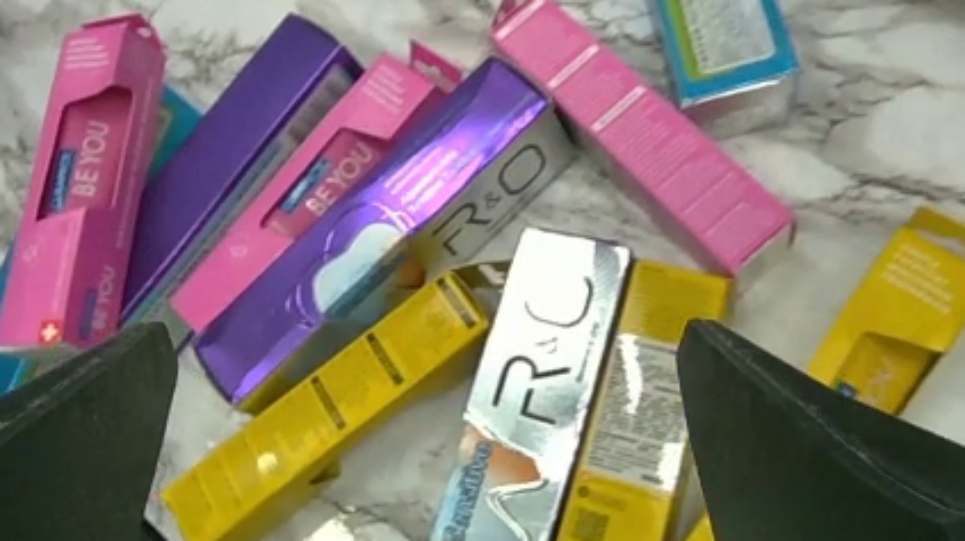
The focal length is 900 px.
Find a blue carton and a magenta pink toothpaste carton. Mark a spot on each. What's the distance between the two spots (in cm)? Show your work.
Blue carton: pixel (717, 14), depth ≈ 37.4 cm
Magenta pink toothpaste carton: pixel (99, 128), depth ≈ 42.6 cm
Gap across the image ≈ 28.3 cm
Depth gap = 42.6 - 37.4 = 5.2 cm
Distance = sqrt(gap across the image^2 + depth gap^2) = sqrt(28.3^2 + 5.2^2) = 28.8 cm
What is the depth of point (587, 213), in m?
0.408
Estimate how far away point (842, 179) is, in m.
0.376
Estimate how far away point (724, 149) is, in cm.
39.7
